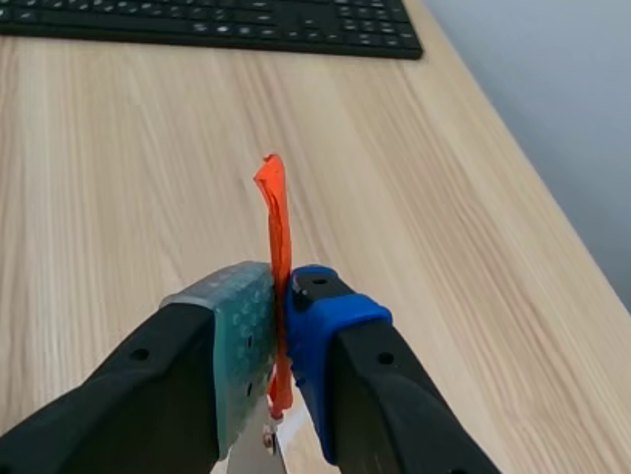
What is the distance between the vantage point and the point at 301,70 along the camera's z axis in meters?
0.530

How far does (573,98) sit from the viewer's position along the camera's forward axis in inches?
26.40

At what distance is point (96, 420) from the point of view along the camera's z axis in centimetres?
7.1

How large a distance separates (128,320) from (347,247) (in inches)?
5.92

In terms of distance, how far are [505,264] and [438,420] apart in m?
0.380

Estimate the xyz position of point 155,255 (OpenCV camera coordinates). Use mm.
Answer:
(-98, 12, 374)

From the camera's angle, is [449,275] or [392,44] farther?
[392,44]

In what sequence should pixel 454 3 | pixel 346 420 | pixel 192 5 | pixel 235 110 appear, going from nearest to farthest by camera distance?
pixel 346 420 < pixel 235 110 < pixel 192 5 < pixel 454 3

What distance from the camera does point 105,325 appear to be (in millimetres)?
337

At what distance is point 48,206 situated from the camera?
38.0 centimetres

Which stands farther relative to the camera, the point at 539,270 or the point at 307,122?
the point at 307,122

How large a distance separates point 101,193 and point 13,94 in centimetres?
11.0

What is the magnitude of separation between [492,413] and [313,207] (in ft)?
0.597

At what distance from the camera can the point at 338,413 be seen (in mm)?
100

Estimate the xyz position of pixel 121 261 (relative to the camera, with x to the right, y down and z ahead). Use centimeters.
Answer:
(-11.6, 1.5, 36.6)

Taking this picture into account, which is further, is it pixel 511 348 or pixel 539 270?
pixel 539 270

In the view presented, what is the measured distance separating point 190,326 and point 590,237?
76.8cm

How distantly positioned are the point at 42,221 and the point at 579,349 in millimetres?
355

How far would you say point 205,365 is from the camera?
0.098 m

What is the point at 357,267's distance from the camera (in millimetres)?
402

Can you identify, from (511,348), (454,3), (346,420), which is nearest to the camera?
(346,420)

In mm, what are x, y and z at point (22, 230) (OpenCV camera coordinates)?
(-174, -3, 365)

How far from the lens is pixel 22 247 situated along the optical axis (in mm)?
357
